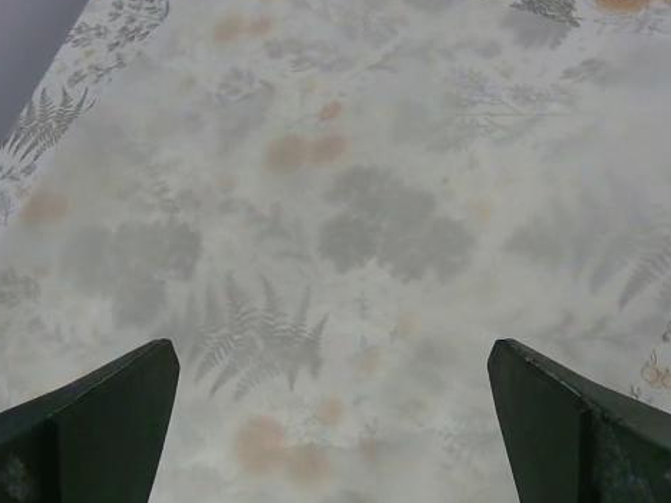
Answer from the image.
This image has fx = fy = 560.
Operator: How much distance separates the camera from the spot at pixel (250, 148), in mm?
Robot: 499 mm
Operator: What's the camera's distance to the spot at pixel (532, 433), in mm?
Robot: 116 mm
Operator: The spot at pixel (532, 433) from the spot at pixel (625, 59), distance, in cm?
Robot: 37.4 cm
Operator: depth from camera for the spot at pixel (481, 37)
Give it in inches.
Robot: 18.0 in
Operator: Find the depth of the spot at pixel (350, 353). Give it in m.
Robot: 0.388 m
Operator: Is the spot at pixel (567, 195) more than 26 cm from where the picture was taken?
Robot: yes
